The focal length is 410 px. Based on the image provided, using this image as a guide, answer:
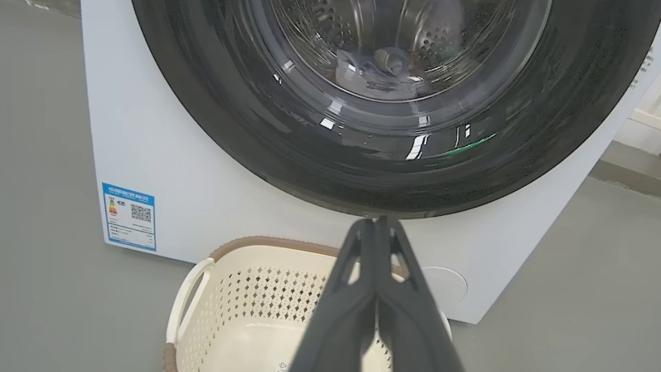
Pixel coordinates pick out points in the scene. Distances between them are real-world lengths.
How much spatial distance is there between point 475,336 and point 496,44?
18.47 inches

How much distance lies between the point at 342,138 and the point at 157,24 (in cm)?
20.8

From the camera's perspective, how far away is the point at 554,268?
0.817 meters

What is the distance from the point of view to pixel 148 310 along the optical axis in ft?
1.890

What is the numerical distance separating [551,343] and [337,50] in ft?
1.977

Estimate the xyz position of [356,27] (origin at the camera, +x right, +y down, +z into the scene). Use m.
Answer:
(0.027, -0.169, 0.423)

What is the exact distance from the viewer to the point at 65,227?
2.137 feet

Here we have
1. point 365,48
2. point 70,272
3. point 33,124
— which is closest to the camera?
point 365,48

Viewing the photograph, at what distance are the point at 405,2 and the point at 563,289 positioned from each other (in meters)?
0.675

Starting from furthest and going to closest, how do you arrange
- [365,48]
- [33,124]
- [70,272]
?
[33,124], [70,272], [365,48]

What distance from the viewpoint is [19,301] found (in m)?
0.550

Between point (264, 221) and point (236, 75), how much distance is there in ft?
0.692

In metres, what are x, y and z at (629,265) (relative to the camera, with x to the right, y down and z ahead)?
(0.717, 0.196, 0.890)

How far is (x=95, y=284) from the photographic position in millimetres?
590

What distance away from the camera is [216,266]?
0.504 metres

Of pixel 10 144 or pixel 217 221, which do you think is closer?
pixel 217 221

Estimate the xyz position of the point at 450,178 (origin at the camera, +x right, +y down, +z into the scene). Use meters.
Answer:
(0.133, -0.007, 0.437)

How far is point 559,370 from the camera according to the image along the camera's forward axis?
2.045ft

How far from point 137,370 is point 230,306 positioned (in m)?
0.121

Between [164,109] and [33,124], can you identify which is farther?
[33,124]

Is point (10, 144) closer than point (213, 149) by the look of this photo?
No

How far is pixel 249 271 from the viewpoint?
1.808 ft

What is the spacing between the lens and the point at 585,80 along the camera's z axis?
1.146 ft
